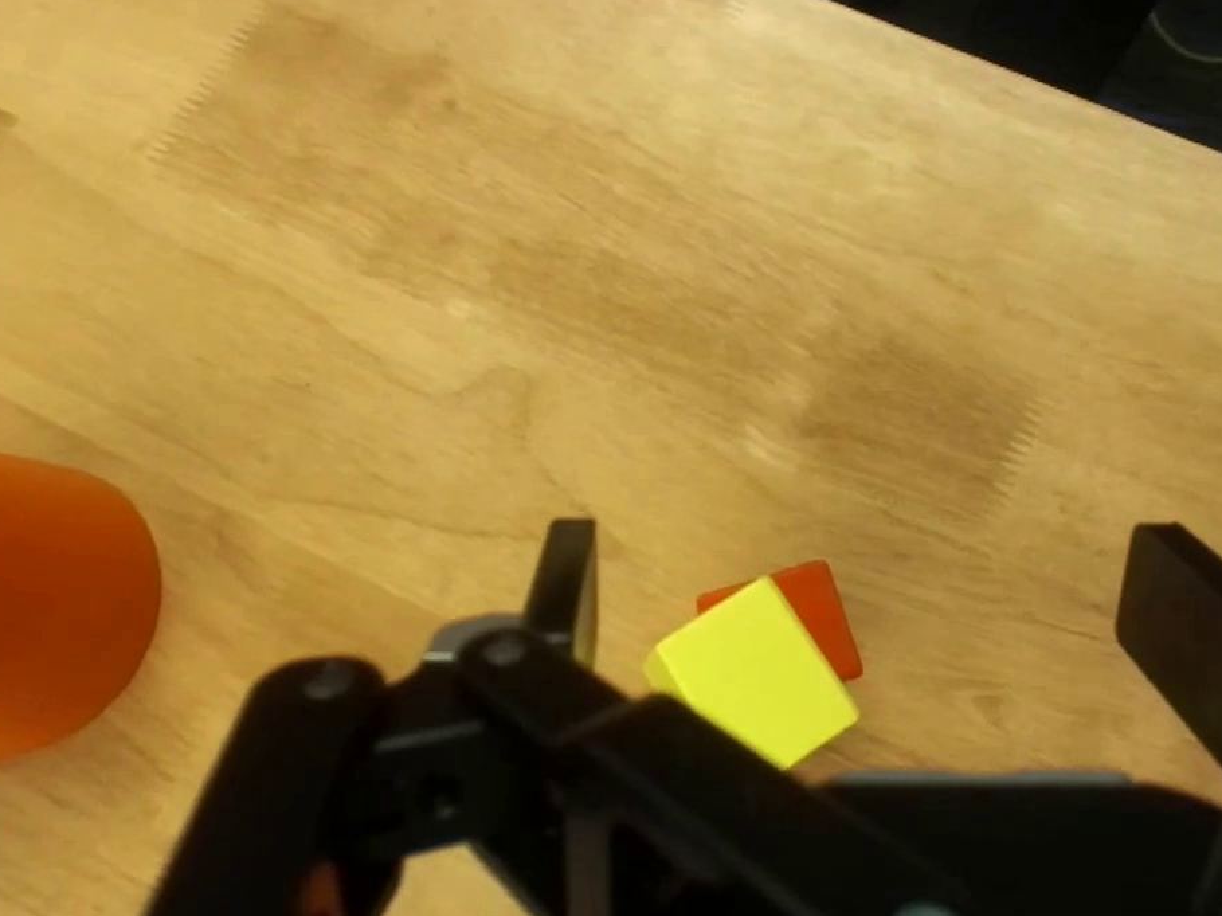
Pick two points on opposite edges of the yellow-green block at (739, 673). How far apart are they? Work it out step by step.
Actual size ≈ 3.3 cm
Edges: (700, 615), (798, 759)
Size in the image = √((798 − 700)² + (759 − 615)²) = 174 px
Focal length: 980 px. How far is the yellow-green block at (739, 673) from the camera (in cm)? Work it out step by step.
Distance from the camera = focal length × actual size ÷ size in the image = 980 × 3.3 ÷ 174 = 18.6 cm
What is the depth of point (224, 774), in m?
0.094
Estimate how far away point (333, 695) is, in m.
0.104
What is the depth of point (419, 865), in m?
0.245
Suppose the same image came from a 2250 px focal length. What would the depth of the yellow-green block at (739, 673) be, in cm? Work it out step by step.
Distance from the camera = focal length × actual size ÷ size in the image = 2250 × 3.3 ÷ 174 = 42.7 cm
